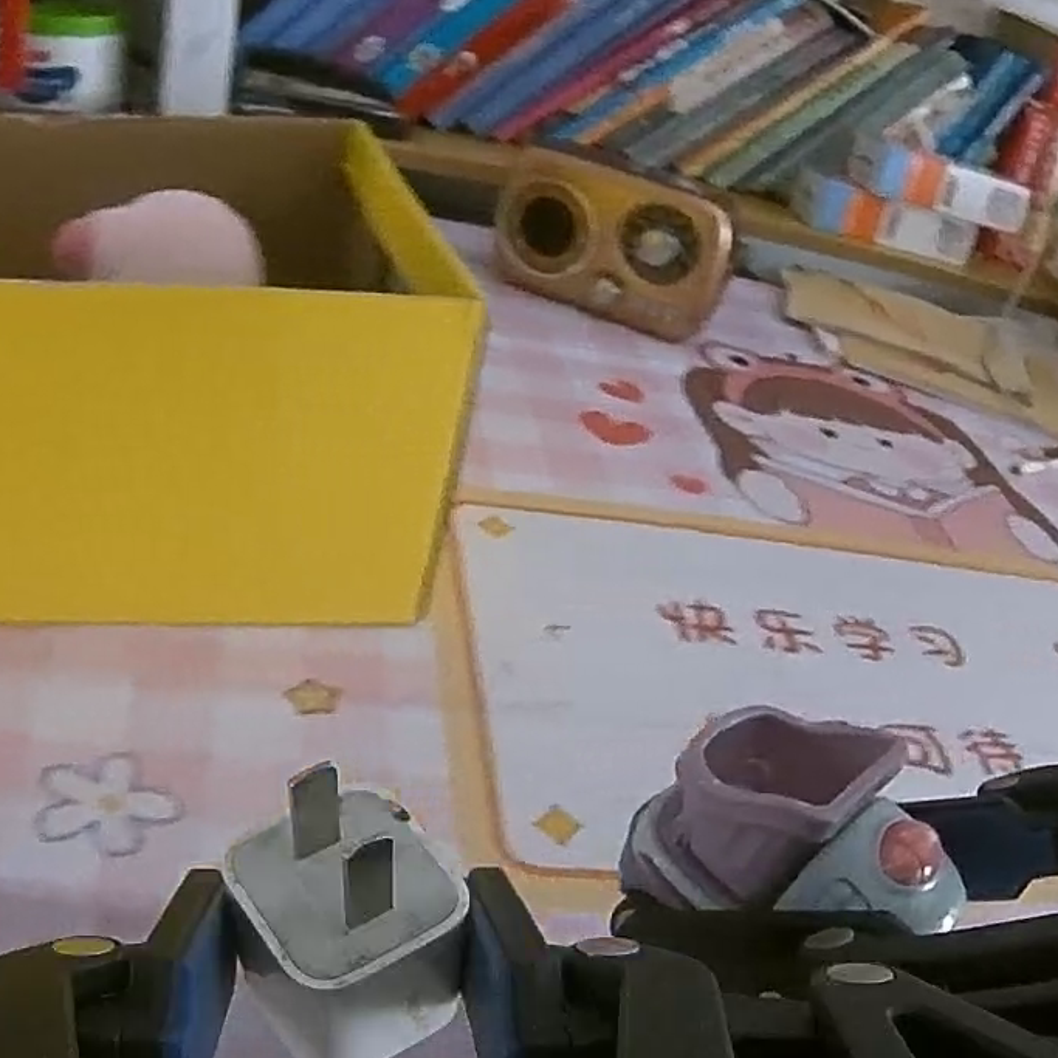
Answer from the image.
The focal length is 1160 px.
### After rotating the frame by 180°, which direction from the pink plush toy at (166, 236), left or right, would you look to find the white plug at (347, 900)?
left

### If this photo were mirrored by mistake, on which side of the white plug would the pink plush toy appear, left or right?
right

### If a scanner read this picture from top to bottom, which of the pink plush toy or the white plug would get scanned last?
the white plug

